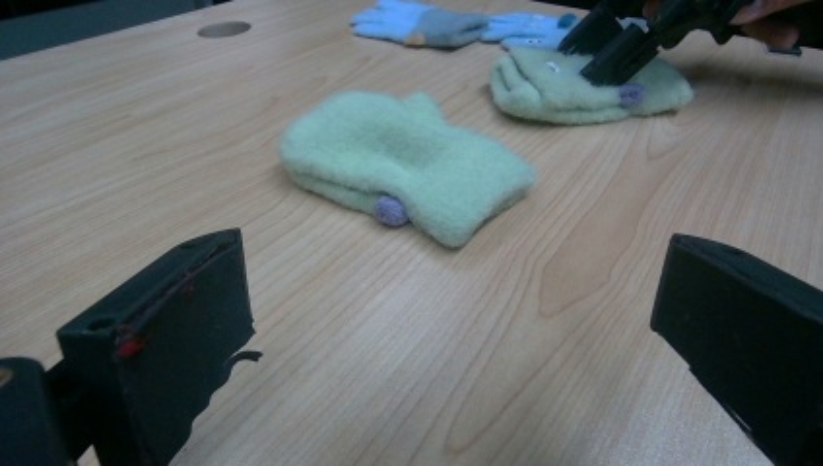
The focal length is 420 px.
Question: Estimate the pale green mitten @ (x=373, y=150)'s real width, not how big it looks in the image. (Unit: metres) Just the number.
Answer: 0.108

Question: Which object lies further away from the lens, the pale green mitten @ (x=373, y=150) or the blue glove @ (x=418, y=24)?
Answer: blue glove

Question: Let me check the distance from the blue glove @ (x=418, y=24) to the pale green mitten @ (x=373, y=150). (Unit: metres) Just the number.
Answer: 0.220

